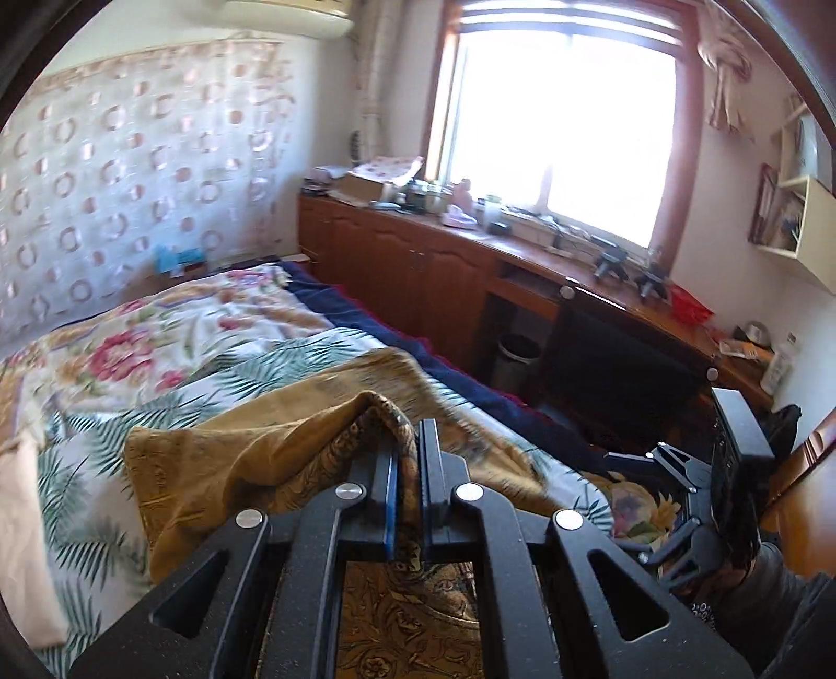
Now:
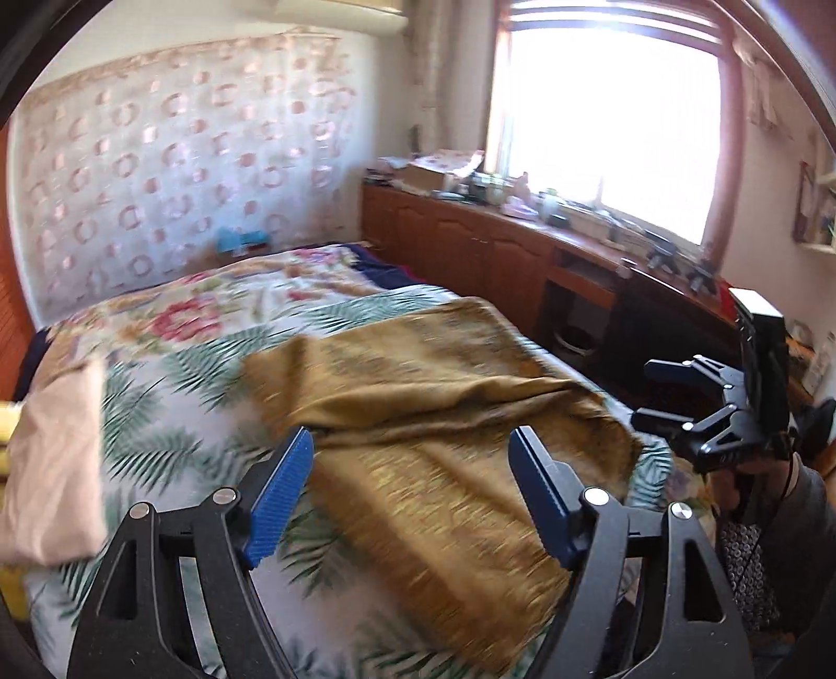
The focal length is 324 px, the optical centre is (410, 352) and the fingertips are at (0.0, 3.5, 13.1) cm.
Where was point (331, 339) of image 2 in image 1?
[236, 413]
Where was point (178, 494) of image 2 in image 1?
[116, 588]
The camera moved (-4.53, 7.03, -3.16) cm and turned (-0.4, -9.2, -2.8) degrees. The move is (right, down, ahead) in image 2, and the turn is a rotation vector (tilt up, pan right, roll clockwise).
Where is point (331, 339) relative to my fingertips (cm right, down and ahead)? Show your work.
In image 1: (236, 413)
Lens distortion: too large to triangulate
Depth by eye ≈ 36.3 cm
Right of the camera ≈ -9.1 cm
Down from the camera ≈ -1.4 cm
From the fingertips = (right, down, depth) - fingertips = (-9.1, -1.4, 36.3) - (0.0, 3.5, 13.1) = (-9.1, -4.9, 23.2) cm
Between the fingers? no
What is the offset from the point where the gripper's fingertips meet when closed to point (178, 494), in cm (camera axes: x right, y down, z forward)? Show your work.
In image 1: (116, 588)
Lens distortion: too large to triangulate
Depth by eye ≈ 19.5 cm
Right of the camera ≈ -19.0 cm
Down from the camera ≈ 11.7 cm
From the fingertips = (right, down, depth) - fingertips = (-19.0, 11.7, 19.5) - (0.0, 3.5, 13.1) = (-19.0, 8.2, 6.4) cm
Between the fingers? no
